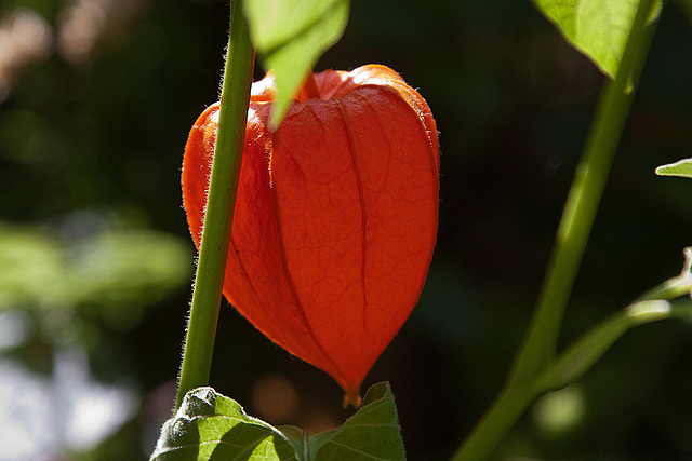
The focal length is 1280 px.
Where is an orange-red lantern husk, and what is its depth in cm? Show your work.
Position in the image: (329, 214)
Endpoints: (332, 71), (348, 402)
Span in pixels = sqrt((348 - 332)^2 + (402 - 71)^2) = 331 px
Actual span ≈ 5.4 cm
Depth = focal length * actual span / span in pixels = 1280 * 5.4 / 331 = 20.9 cm
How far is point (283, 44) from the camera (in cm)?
15.5
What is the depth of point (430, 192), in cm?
21.0
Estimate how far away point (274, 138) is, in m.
0.202
